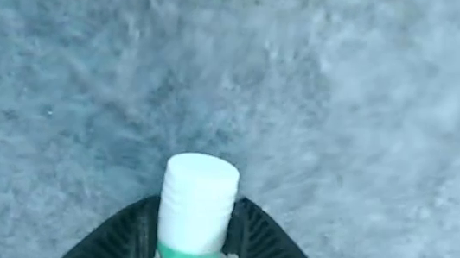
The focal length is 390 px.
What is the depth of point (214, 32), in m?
0.117
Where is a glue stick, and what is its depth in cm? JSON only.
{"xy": [201, 181], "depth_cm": 10.6}
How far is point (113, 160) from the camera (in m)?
0.133
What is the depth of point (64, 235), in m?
0.144
